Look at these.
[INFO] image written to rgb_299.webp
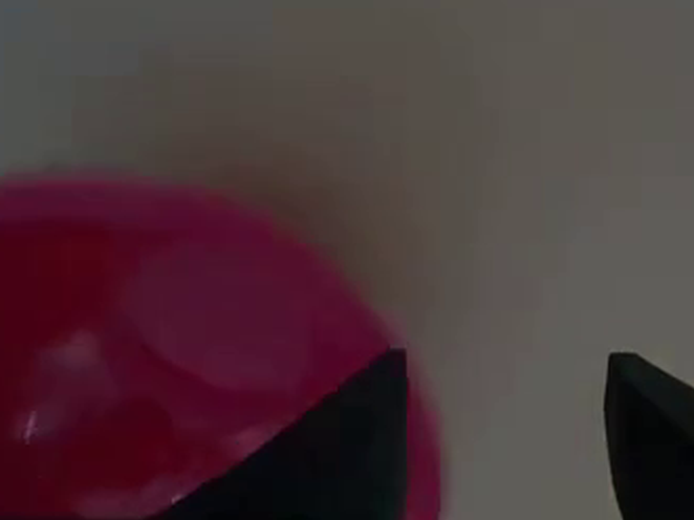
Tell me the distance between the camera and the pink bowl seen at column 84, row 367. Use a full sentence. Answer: The pink bowl seen at column 84, row 367 sits about 16.0 cm away.
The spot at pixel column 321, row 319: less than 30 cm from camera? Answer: Yes.
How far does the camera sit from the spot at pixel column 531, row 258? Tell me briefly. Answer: 15.3 cm from the camera.
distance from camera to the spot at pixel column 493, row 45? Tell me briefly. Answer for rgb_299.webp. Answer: Somewhere near 13.2 cm.
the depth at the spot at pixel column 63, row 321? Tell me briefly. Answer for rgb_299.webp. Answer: Roughly 15.6 cm.
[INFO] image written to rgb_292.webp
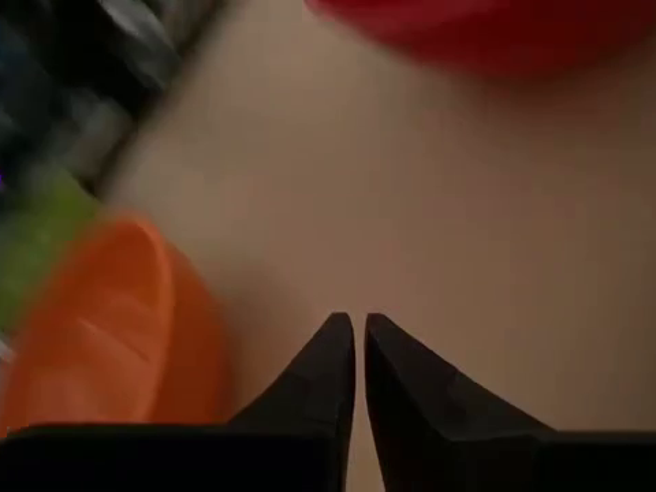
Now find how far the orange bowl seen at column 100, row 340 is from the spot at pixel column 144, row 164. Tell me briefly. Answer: approx 21.2 cm
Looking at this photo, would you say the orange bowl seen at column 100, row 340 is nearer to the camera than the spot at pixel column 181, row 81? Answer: Yes.
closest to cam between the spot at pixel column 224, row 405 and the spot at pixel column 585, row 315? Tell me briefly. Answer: The spot at pixel column 585, row 315 is closer.
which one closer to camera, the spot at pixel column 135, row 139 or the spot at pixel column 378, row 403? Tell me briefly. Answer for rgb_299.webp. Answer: The spot at pixel column 378, row 403 is nearer.
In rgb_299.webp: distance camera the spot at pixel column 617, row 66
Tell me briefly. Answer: Roughly 13.0 cm.
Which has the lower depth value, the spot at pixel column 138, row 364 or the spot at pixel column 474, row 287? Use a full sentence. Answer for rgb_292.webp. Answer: The closer one is the spot at pixel column 474, row 287.
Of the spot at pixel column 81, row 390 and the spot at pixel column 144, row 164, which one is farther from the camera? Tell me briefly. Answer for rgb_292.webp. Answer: The spot at pixel column 144, row 164, I'd say.
